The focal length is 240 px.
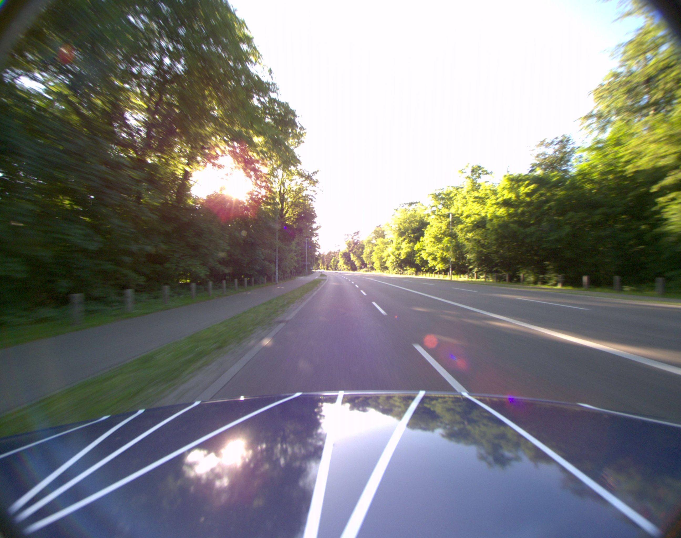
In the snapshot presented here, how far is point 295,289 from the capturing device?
19.3 m

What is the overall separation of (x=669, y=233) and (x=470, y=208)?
14720 mm

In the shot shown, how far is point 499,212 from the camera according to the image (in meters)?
18.1

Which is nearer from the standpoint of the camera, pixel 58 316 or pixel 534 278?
pixel 58 316

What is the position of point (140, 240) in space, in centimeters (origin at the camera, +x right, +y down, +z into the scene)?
(-870, -136, 1034)

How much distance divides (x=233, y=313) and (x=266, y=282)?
1399 centimetres

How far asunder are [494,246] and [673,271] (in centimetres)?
1019

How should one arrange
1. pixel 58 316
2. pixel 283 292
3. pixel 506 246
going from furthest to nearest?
pixel 506 246
pixel 283 292
pixel 58 316

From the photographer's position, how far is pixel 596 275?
27.2 meters

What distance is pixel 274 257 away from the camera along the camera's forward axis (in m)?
21.8

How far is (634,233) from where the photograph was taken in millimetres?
13183

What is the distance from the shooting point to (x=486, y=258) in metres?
24.1

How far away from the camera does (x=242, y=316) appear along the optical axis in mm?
8460

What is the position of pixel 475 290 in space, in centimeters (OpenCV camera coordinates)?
(835, 119, 1489)

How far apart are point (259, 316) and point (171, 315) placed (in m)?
3.37

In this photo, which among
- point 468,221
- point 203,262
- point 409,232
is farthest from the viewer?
point 409,232

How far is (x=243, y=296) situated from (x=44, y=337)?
9092 mm

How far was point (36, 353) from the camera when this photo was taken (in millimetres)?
4843

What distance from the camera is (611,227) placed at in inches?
591

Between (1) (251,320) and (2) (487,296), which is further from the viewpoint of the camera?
(2) (487,296)

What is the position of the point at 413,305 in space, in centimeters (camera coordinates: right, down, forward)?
(303, 142, 1010)

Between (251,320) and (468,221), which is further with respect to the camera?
(468,221)

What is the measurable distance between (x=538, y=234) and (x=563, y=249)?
8.14 feet
